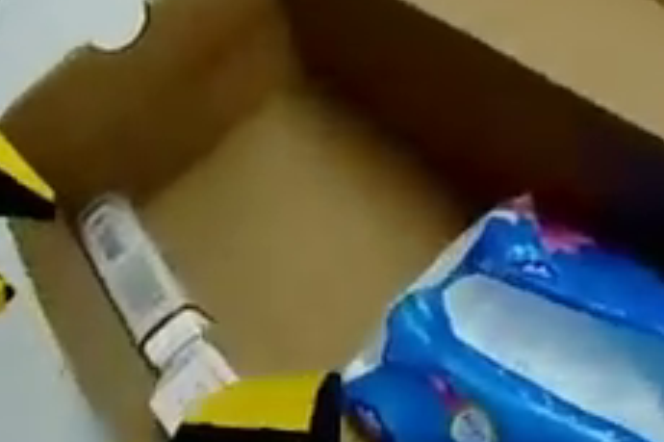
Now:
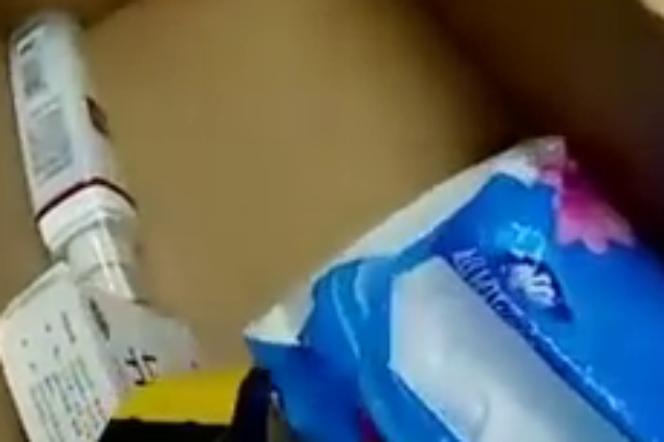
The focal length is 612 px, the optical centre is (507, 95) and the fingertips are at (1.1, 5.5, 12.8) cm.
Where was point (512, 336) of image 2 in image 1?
[537, 300]
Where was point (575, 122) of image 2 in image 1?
[538, 182]
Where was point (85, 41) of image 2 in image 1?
[141, 212]
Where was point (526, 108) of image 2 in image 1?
[503, 187]
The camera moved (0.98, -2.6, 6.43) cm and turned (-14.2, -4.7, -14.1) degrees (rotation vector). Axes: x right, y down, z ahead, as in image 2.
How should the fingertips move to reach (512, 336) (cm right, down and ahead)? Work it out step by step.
Match in image 1: (537, 300)
Lens distortion: large, but it has little effect on this depth
Without the rotation = (537, 300) rotated by (14.2, 4.7, 14.1) degrees = (554, 150)
Parallax in y = 150 − 336 = -186 px
Pixels from centre = 150 − 95 = 55 px
Depth = (focal length × move down − pixels from centre × move ahead) / parallax = (612 × (-2.6) − 55 × 6.43) / (-186) = (-1591.2 − 353.65) / (-186) = -1944.85 / (-186) = 10.5 cm
Right of the camera ≈ 0.1 cm
Down from the camera ≈ 4.3 cm
Offset = (right, down, depth) − fingertips = (0.1, 4.3, 10.5) − (1.1, 5.5, 12.8) = (-1.0, -1.2, -2.3) cm
Would closing now pinch that exact spot? maybe
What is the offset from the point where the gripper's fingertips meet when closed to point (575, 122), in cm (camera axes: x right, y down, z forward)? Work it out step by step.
Match in image 1: (538, 182)
Lens distortion: small
Without the rotation = (538, 182) rotated by (14.2, 4.7, 14.1) degrees = (585, 42)
Parallax in y = 42 − 122 = -80 px
Pixels from centre = 42 − 95 = -53 px
Depth = (focal length × move down − pixels from centre × move ahead) / parallax = (612 × (-2.6) − (-53) × 6.43) / (-80) = (-1591.2 − (-340.79)) / (-80) = -1250.41 / (-80) = 15.6 cm
Right of the camera = (x − centre x) × depth / focal length = (575 − 507) × 15.6 / 612 = 1.7 cm
Down from the camera = (y − centre y) × depth / focal length = (122 − 95) × 15.6 / 612 = 0.7 cm
Offset = (right, down, depth) − fingertips = (1.7, 0.7, 15.6) − (1.1, 5.5, 12.8) = (0.6, -4.8, 2.8) cm
Would closing now pinch that exact spot? no
